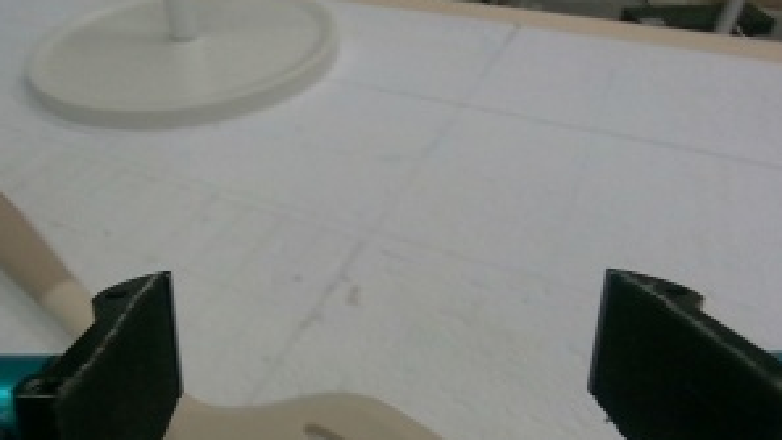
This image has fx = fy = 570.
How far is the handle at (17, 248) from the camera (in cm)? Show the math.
Real size ≈ 2.1 cm
Edges: (0, 266), (36, 231)
Size in the image = √((36 − 0)² + (266 − 231)²) = 50 px
Distance = focal length × real size ÷ size in the image = 570 × 2.1 ÷ 50 = 23.9 cm
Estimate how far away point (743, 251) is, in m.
0.23
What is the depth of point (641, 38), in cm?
38.4
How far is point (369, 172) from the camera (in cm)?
28.3
